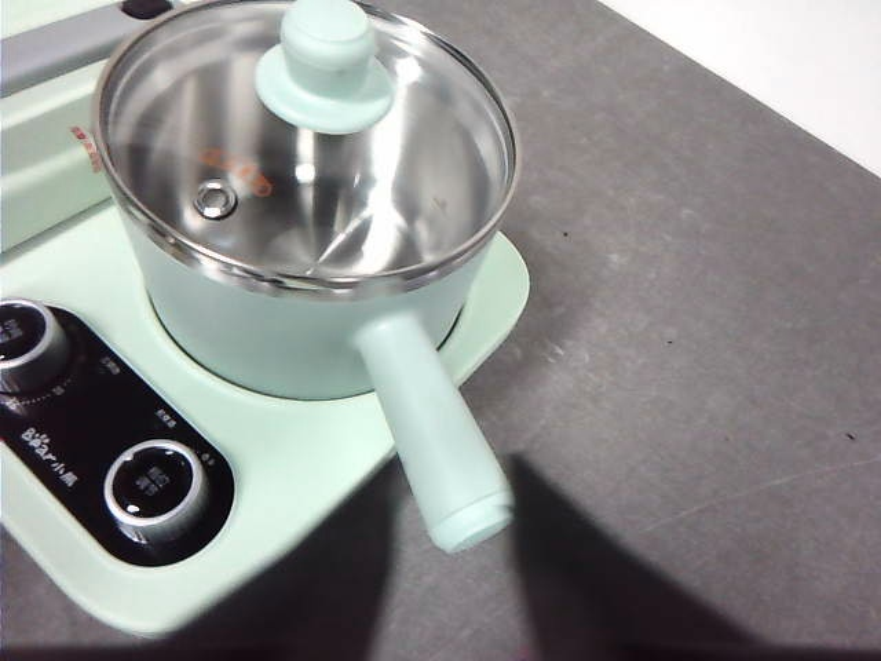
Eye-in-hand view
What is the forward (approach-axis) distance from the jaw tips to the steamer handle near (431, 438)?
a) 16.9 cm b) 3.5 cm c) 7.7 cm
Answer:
c
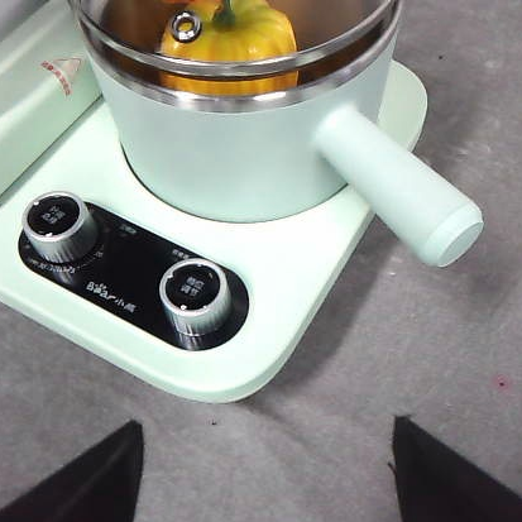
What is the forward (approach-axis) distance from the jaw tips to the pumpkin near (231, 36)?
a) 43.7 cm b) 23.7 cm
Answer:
b
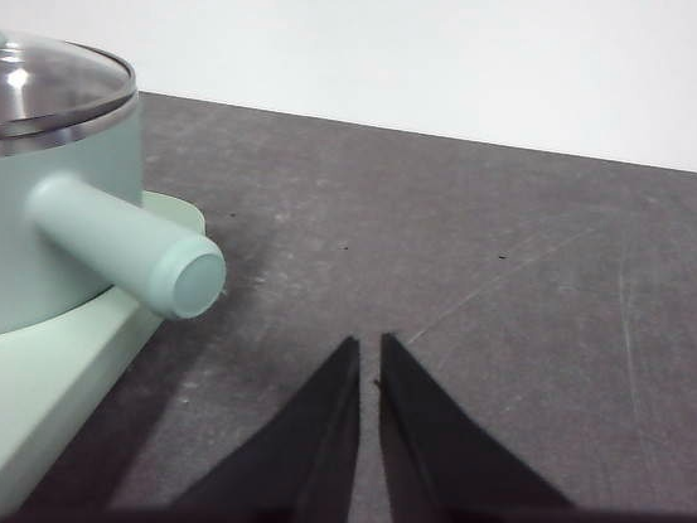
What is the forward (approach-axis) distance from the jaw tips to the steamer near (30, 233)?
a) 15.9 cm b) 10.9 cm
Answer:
b
